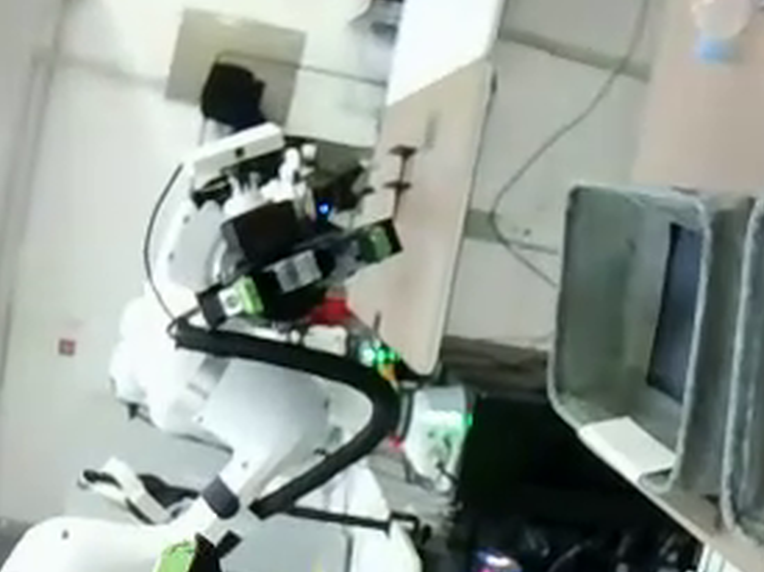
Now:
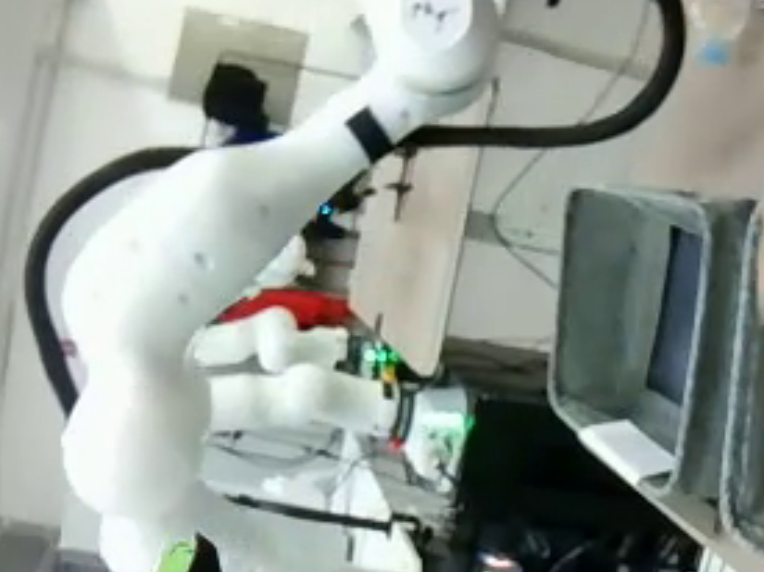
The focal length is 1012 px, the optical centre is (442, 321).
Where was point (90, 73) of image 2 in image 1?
[87, 73]
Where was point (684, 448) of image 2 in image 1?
[685, 445]
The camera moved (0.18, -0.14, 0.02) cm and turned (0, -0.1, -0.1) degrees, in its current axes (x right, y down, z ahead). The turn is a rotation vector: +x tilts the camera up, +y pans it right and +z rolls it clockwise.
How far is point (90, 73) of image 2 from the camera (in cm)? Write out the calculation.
Match in image 1: (87, 73)
Lens distortion: too large to triangulate
Depth: about 495.0 cm
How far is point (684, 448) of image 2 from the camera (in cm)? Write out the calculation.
Match in image 1: (685, 445)
Lens distortion: small
Without the rotation = (685, 445) rotated by (0, 0.1, 0.1) degrees = (687, 445)
Disparity in x = 687 - 684 = 3 px, too small to triangulate
Depth: about 66.8 cm
